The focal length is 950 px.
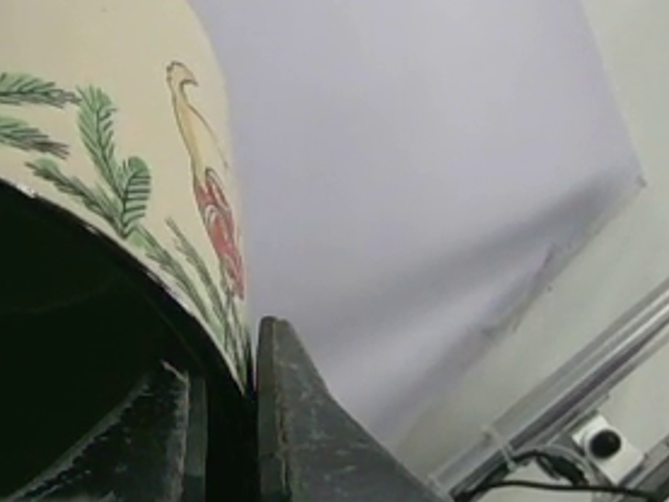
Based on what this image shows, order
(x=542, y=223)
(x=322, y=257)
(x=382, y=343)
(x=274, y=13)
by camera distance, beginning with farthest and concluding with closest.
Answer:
(x=542, y=223) > (x=382, y=343) > (x=322, y=257) > (x=274, y=13)

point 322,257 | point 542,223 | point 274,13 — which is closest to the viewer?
point 274,13

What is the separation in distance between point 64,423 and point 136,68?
0.244 ft

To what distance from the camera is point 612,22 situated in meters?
0.904

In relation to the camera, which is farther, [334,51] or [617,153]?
[617,153]

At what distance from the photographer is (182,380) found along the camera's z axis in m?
0.112

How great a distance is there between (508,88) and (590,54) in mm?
96

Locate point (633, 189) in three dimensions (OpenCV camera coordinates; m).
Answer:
(0.294, -0.061, 0.960)

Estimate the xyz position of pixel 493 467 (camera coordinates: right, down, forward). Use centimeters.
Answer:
(12.9, 17.7, 79.6)

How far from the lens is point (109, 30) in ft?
0.434

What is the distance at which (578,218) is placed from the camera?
928 mm

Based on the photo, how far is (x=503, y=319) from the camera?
3.005 feet

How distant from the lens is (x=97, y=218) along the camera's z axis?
0.102 metres

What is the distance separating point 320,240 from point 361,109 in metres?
0.112

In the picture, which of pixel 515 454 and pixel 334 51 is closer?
pixel 334 51

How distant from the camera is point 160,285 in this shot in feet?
0.348

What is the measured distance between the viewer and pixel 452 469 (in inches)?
31.98

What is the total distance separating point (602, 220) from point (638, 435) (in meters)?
0.262

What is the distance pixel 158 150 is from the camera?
12.1 centimetres

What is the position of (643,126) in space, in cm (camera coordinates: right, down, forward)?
(30.3, -12.3, 95.8)

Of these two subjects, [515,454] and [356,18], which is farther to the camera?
[515,454]

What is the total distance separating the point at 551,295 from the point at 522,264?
0.195ft

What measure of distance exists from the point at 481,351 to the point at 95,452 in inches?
33.08
